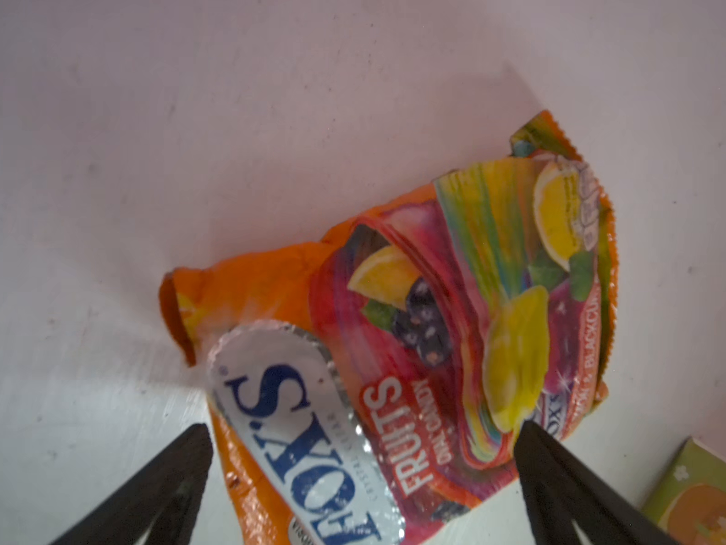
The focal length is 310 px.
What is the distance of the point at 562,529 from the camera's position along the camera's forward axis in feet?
0.225

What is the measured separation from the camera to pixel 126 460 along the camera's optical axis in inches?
4.29

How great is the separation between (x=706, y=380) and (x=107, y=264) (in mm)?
294

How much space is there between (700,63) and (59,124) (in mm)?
234

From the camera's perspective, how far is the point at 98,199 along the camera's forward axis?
0.293 feet

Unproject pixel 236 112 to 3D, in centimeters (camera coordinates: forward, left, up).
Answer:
(9.3, 3.9, 4.6)

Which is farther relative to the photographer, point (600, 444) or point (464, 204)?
point (600, 444)

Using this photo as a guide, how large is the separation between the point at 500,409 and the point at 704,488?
0.533ft

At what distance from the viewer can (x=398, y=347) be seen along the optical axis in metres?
0.084

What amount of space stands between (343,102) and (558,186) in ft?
0.228

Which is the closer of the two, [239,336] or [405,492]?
[239,336]

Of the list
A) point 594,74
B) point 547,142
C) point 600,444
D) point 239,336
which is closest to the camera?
point 239,336

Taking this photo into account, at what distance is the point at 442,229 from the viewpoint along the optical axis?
84 millimetres

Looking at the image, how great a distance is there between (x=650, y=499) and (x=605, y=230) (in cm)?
18.8

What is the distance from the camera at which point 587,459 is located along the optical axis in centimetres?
17.0

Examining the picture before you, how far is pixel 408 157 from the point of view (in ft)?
0.356

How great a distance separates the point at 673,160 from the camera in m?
0.136

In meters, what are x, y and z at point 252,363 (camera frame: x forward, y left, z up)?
(0.078, 0.028, -0.022)

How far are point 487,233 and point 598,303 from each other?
57mm

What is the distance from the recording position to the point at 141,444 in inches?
4.29

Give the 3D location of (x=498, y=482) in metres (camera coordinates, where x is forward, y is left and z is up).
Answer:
(0.120, -0.052, -0.075)

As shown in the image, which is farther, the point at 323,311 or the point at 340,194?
the point at 340,194

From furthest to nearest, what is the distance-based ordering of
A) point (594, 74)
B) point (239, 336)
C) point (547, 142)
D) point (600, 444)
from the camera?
point (600, 444)
point (594, 74)
point (547, 142)
point (239, 336)
